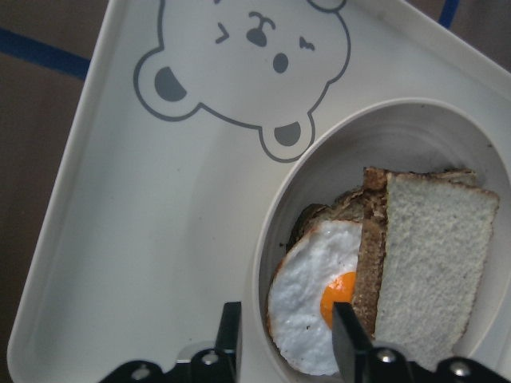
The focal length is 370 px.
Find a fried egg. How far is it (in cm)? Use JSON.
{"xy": [314, 275], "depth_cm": 20.7}
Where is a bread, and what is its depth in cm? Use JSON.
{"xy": [426, 229], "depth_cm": 20.8}
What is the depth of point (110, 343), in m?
0.198
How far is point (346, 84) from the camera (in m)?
0.226
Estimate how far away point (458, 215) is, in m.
0.215
